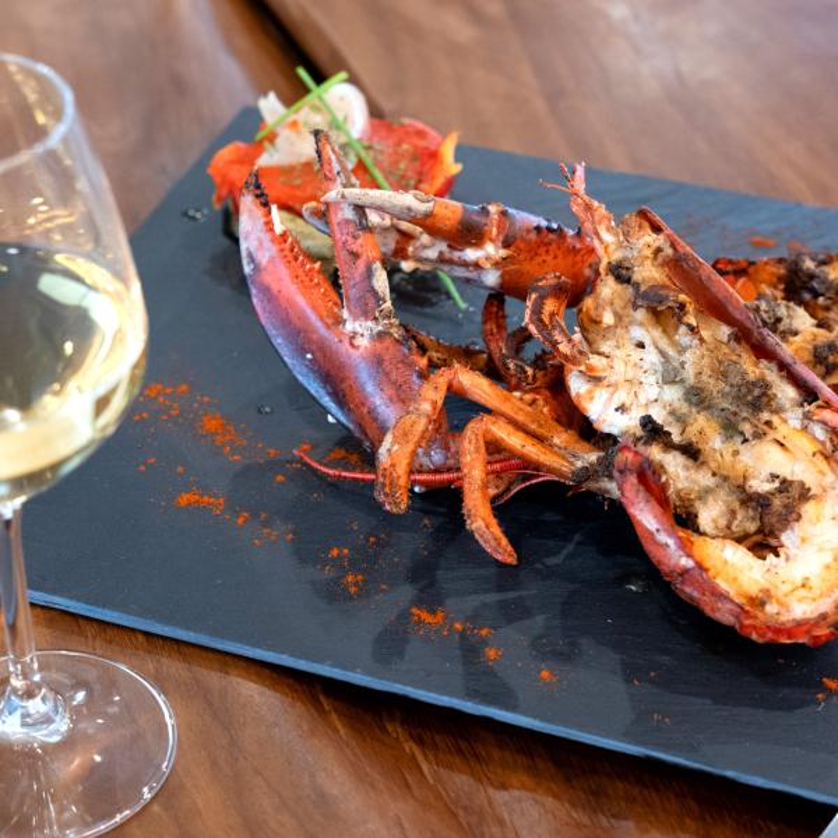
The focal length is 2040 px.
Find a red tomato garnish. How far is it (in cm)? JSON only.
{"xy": [305, 183], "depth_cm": 66.1}
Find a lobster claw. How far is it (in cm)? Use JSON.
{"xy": [331, 323], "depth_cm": 55.7}
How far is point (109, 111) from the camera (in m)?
0.76
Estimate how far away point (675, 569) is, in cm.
51.4
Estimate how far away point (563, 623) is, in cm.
53.4
